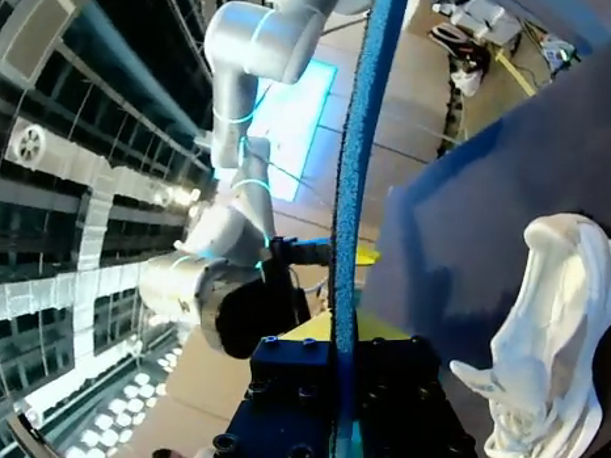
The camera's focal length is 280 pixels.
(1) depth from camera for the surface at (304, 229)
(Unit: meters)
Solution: 2.369 m.
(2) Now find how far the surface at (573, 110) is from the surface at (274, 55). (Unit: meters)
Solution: 0.449 m.
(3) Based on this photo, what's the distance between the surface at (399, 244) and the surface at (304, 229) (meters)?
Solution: 1.582 m.
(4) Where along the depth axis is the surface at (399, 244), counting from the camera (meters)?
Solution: 0.814 m.
